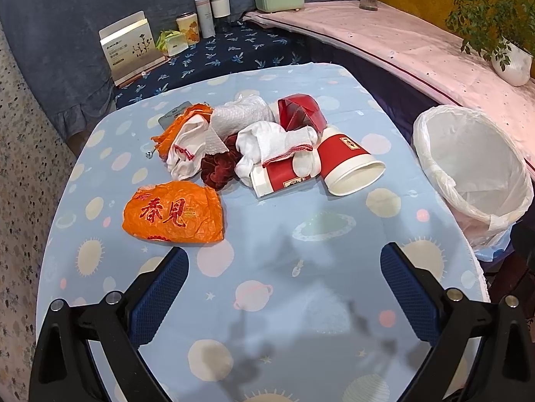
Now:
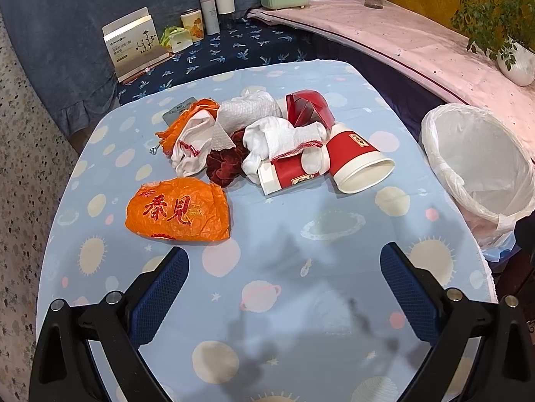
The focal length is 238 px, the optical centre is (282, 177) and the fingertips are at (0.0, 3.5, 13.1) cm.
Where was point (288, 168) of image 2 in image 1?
[280, 171]
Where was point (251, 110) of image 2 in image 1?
[244, 114]
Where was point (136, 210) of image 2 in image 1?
[133, 213]
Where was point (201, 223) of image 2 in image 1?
[195, 225]
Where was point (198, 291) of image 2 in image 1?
[193, 291]
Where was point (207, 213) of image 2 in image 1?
[201, 215]
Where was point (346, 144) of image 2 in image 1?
[337, 147]
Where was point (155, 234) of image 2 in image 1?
[151, 236]
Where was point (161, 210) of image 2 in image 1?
[157, 213]
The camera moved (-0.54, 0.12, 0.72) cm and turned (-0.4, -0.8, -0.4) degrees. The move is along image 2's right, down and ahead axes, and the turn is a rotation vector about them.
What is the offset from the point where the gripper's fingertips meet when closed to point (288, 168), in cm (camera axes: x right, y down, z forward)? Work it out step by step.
In image 1: (280, 171)
Lens distortion: small
Corrected for the turn = (280, 171) rotated by (0.4, 0.8, 0.4) degrees = (283, 169)
Shift in x = 283 − 288 = -5 px, too small to triangulate
Depth by eye ≈ 27.7 cm
Right of the camera = (x − centre x) × depth / focal length = (288 − 282) × 27.7 / 238 = 0.7 cm
Down from the camera = (y − centre y) × depth / focal length = (168 − 177) × 27.7 / 238 = -1.0 cm
Offset = (right, down, depth) − fingertips = (0.7, -1.0, 27.7) − (0.0, 3.5, 13.1) = (0.7, -4.5, 14.6) cm
Between the fingers? no
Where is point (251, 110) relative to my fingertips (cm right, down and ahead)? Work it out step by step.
In image 1: (244, 114)
Lens distortion: small
Corrected for the turn = (244, 114) rotated by (0.4, 0.8, 0.4) degrees = (248, 112)
Shift in x = 248 − 251 = -3 px, too small to triangulate
Depth by eye ≈ 28.6 cm
Right of the camera ≈ -3.9 cm
Down from the camera ≈ -8.3 cm
Offset = (right, down, depth) − fingertips = (-3.9, -8.3, 28.6) − (0.0, 3.5, 13.1) = (-3.9, -11.8, 15.5) cm
Between the fingers? no
